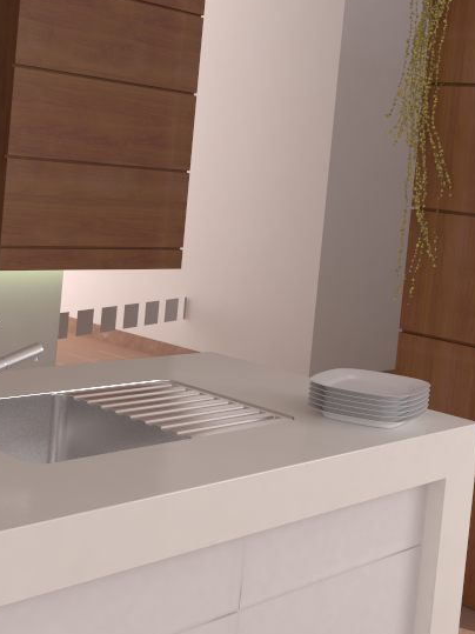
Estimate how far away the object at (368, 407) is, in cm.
213.0
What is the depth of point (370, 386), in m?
2.119
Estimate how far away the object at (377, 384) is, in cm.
212.9
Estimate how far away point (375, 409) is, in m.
2.121
